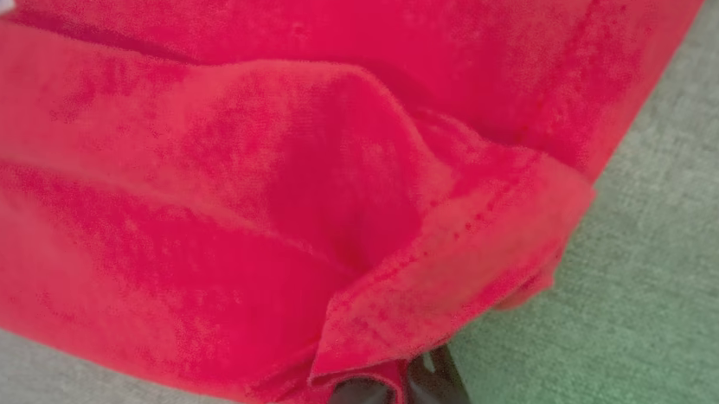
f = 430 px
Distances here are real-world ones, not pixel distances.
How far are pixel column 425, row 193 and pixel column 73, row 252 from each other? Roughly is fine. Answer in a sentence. The distance of pixel column 425, row 193 from pixel column 73, row 252 is about 88 millimeters.
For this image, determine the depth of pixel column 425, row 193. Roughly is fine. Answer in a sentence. In camera coordinates, pixel column 425, row 193 has a depth of 74 millimeters.
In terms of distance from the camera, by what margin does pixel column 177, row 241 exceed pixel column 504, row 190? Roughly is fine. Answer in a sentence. The camera's distance to pixel column 177, row 241 is greater than its distance to pixel column 504, row 190 by 30 millimeters.
